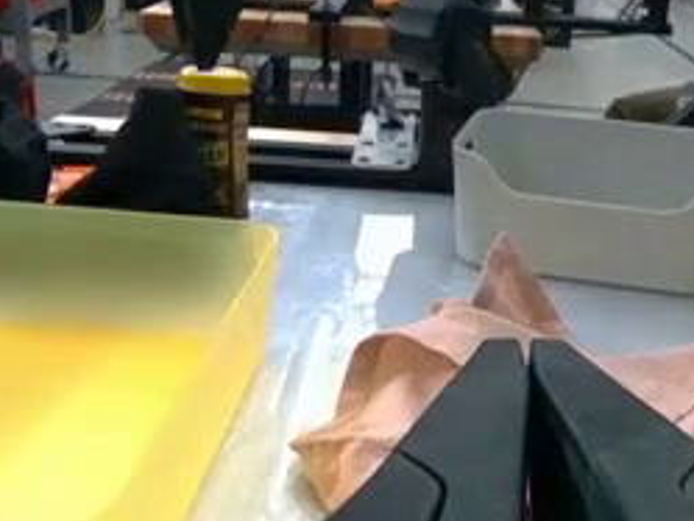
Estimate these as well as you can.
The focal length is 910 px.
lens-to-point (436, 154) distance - 75.7 cm
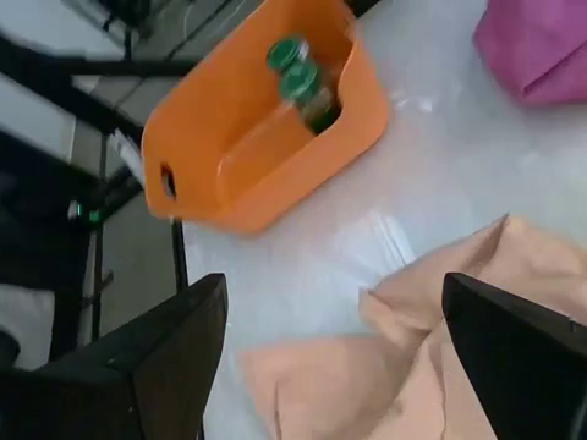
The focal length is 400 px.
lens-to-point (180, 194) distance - 48.1 cm
